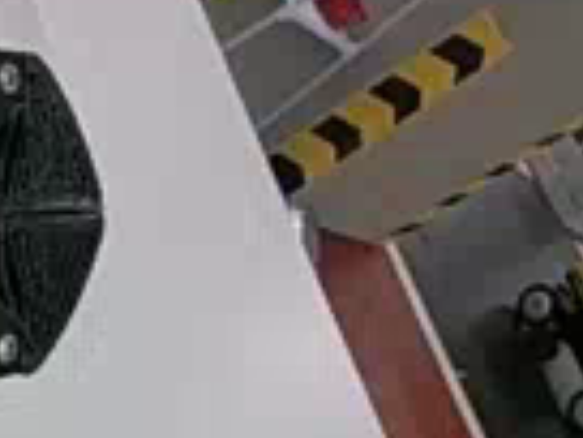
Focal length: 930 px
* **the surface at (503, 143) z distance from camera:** 9.2 feet.
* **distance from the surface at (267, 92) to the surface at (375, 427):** 6.7 feet.
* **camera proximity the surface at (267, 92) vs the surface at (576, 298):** The surface at (267, 92).
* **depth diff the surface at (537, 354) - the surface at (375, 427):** 12.1 feet.
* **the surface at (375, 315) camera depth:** 9.4 feet.
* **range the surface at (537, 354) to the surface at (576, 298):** 1.0 feet.
